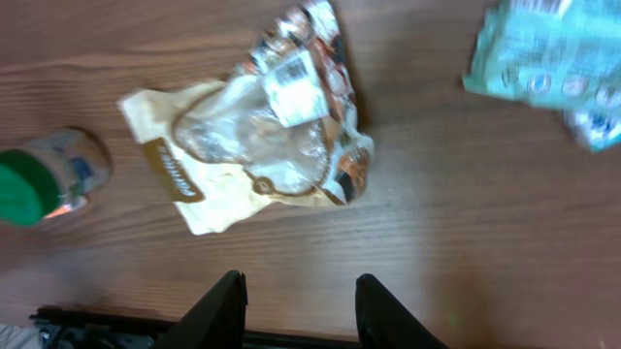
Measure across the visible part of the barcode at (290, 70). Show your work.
Real size ≈ 2.3 cm
Endpoints: (276, 76), (305, 66)
Size in the image = √((305 − 276)² + (76 − 66)²) = 31 px
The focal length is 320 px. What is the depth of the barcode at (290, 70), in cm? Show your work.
Distance = focal length × real size / size in the image = 320 × 2.3 / 31 = 23.7 cm
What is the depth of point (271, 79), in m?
0.238
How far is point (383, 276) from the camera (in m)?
0.331
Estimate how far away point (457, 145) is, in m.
0.250
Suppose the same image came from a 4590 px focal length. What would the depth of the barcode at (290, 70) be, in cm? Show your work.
Distance = focal length × real size / size in the image = 4590 × 2.3 / 31 = 340.5 cm
